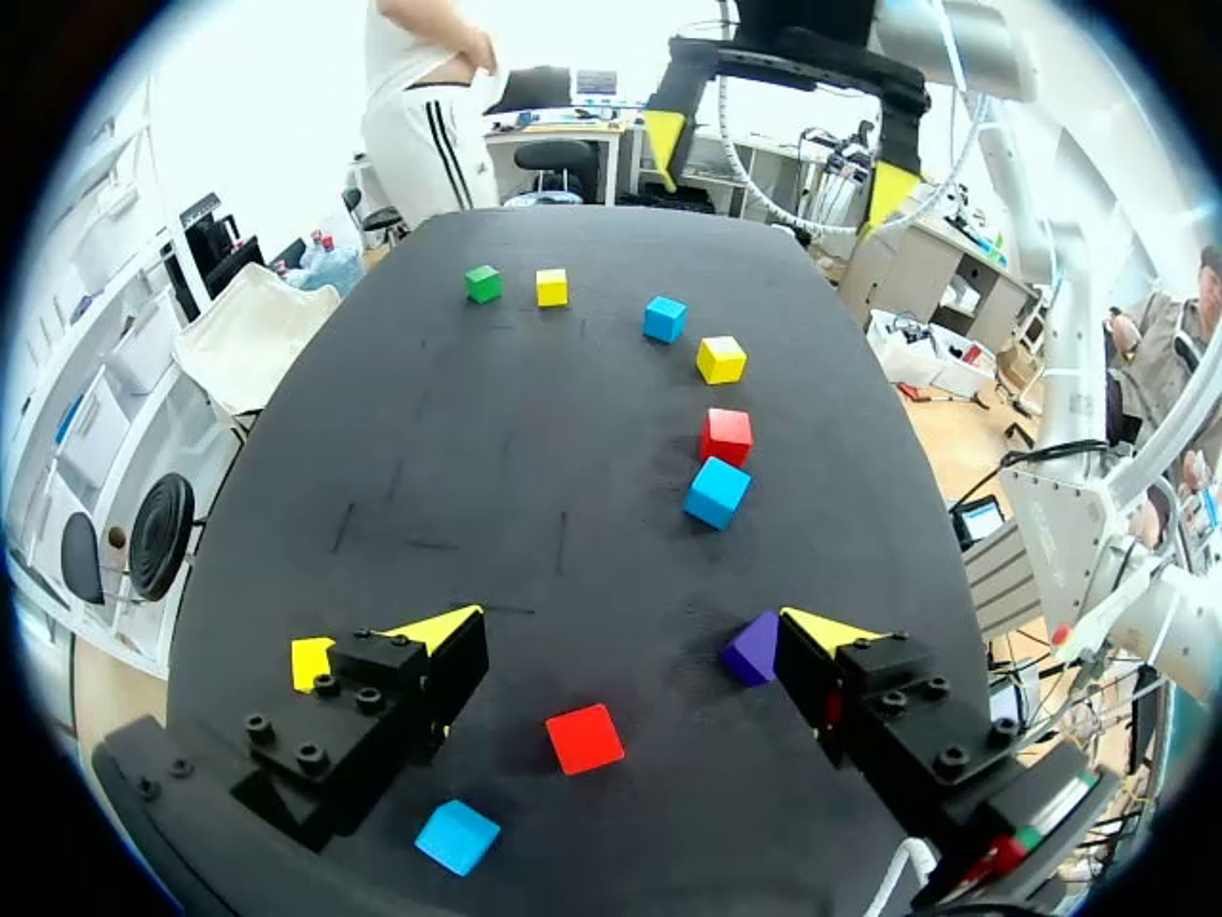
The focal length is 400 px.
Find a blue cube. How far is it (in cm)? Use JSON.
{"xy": [718, 488], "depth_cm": 24.4}
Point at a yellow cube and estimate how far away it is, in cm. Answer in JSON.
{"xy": [718, 362], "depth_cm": 32.0}
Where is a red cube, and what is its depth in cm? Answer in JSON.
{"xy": [583, 734], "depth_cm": 15.7}
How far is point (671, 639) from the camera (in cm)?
21.7
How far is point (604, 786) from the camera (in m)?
0.164
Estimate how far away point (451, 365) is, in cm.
33.6
